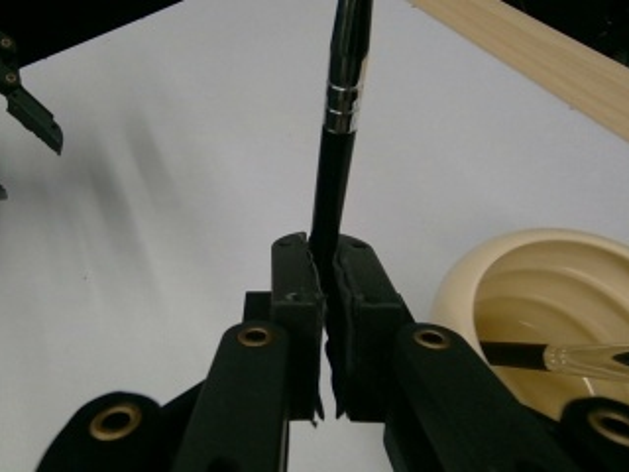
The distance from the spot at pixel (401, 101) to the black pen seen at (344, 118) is 321 mm.
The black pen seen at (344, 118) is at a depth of 84 mm.
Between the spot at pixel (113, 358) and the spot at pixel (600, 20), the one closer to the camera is the spot at pixel (113, 358).
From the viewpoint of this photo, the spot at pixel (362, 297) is 82 mm away.
